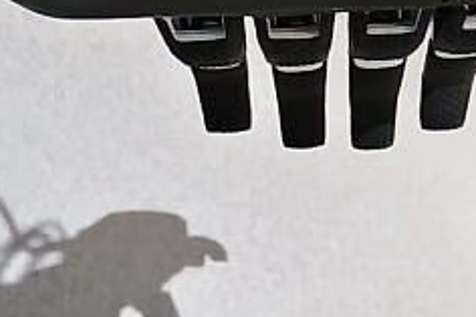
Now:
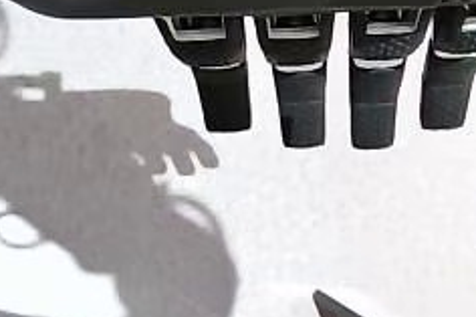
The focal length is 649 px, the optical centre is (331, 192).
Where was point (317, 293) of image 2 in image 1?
out of view
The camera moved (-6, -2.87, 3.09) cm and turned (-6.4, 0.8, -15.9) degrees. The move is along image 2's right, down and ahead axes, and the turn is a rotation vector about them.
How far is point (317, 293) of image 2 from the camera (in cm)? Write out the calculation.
Same point in image 1: out of view, so can't triangulate
Depth by eye ≈ 59.5 cm
